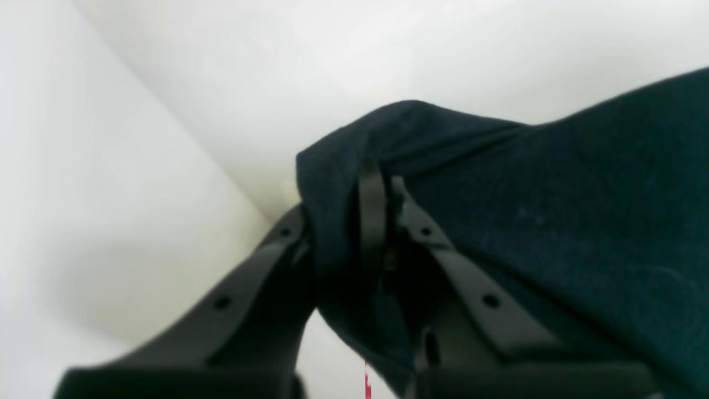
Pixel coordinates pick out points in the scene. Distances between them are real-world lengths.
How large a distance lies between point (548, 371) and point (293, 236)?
0.225ft

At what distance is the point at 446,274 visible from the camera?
71 millimetres

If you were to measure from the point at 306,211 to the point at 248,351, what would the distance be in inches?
2.01

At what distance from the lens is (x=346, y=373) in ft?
1.723

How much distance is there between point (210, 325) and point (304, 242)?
0.127ft

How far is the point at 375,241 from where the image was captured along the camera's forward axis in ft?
0.325

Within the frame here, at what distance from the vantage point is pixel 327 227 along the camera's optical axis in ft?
0.328

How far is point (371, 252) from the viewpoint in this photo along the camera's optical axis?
3.92 inches

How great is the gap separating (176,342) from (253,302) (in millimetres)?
15

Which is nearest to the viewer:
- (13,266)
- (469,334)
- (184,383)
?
(184,383)

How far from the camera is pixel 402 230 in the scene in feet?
0.314

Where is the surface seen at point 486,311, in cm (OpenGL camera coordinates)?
(2.5, -2.2, -6.1)

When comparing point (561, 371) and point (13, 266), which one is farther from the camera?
point (13, 266)

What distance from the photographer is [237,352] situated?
0.058m

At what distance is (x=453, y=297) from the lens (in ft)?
0.220

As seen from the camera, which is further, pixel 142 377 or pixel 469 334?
pixel 469 334

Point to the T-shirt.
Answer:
(554, 210)

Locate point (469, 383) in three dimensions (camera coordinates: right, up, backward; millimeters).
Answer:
(14, -24, -39)
